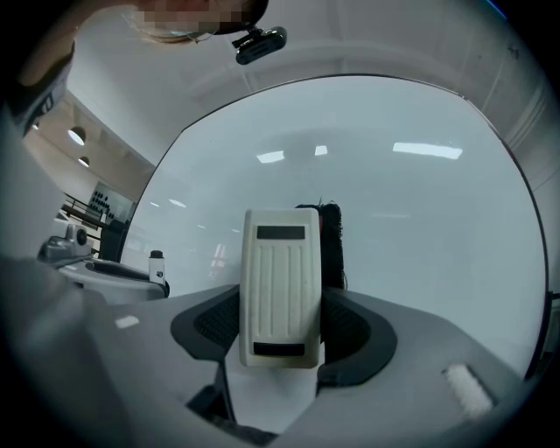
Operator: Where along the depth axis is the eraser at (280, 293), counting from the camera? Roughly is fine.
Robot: 7 centimeters.
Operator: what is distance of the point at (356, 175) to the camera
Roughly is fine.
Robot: 13 centimeters.
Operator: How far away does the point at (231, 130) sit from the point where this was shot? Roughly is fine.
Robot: 28 centimeters.
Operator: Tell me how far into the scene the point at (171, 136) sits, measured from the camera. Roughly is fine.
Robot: 133 centimeters.
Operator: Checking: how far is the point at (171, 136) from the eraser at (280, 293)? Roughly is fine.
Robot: 232 centimeters.
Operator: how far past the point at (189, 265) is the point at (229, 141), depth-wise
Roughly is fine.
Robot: 9 centimeters.
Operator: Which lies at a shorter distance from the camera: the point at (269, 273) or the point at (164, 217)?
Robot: The point at (269, 273).
